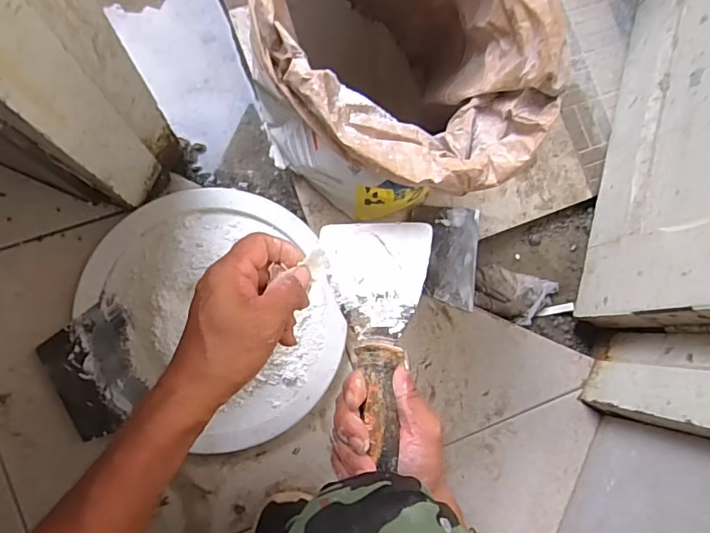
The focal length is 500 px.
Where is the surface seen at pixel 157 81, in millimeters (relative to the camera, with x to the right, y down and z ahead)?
(-274, -255, 730)

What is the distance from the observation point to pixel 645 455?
553 millimetres

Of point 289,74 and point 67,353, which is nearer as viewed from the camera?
point 289,74

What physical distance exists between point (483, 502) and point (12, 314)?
2.009 ft

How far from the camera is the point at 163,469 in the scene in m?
0.313

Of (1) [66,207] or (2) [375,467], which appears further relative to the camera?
(1) [66,207]

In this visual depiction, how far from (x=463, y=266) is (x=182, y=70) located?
1.560 feet

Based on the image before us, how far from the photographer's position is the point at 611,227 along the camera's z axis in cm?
67.5

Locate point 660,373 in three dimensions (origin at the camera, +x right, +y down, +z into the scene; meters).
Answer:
(0.342, 0.119, 0.546)

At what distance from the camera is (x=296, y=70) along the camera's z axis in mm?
333

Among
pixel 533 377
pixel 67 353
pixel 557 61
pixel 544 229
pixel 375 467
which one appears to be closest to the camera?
pixel 557 61

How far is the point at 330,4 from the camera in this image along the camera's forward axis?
24.72 inches

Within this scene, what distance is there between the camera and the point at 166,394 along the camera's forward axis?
319 mm

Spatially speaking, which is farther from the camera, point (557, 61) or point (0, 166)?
point (0, 166)

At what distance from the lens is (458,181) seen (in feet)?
1.148

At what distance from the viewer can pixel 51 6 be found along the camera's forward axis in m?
0.343

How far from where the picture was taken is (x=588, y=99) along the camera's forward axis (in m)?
0.758

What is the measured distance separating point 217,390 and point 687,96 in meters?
0.643

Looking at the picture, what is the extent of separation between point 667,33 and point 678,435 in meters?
0.529

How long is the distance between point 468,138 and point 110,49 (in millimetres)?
296

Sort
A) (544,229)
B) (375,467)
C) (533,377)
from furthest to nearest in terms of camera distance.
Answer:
1. (544,229)
2. (533,377)
3. (375,467)

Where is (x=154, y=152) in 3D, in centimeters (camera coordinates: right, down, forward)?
(-22.9, -12.9, 59.7)

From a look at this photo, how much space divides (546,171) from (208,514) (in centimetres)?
64.4
